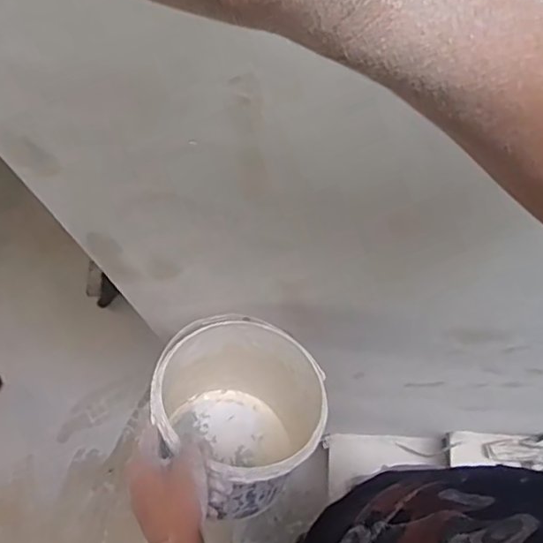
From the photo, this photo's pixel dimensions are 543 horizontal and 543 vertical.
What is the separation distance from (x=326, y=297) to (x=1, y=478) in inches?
66.04

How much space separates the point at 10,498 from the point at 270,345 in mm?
1593

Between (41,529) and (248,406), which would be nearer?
(248,406)

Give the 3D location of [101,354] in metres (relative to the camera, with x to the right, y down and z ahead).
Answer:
(-0.585, 0.287, 2.023)

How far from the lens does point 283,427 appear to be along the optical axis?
801 mm

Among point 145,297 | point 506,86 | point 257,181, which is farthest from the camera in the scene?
point 145,297

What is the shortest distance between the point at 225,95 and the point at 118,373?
1.771 meters

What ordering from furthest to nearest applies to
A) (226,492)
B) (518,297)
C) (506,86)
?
(518,297) → (226,492) → (506,86)

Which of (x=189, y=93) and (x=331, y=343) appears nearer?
(x=189, y=93)

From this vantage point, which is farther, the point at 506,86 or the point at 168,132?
the point at 168,132

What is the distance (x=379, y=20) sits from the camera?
0.601 feet

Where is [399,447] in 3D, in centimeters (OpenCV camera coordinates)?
(32.9, 45.2, 150.0)

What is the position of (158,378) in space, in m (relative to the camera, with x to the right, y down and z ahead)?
(-0.121, 0.114, 0.627)

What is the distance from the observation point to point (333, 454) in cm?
151.2

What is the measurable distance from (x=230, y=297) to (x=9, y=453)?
1.588 metres

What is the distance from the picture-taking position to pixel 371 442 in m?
1.516

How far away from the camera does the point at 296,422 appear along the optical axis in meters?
0.778

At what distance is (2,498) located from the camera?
74.87 inches

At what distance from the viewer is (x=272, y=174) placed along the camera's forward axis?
455 mm

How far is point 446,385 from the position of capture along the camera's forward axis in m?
1.002

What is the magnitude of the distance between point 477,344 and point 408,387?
0.912ft

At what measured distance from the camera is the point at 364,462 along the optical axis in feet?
4.932

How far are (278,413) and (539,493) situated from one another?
0.452 meters
